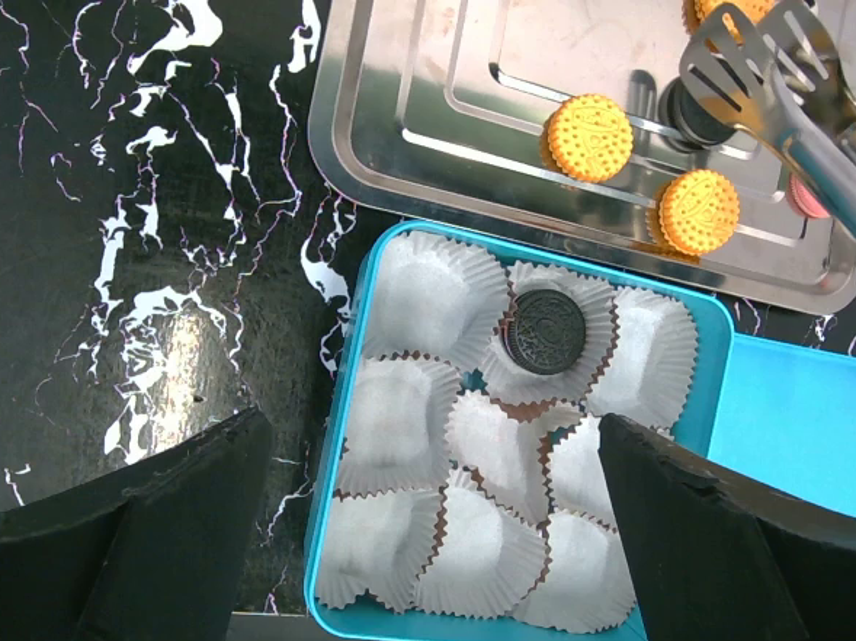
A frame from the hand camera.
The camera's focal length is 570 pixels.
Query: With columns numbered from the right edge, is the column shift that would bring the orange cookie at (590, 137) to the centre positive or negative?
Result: positive
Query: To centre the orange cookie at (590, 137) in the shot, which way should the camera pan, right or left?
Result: right
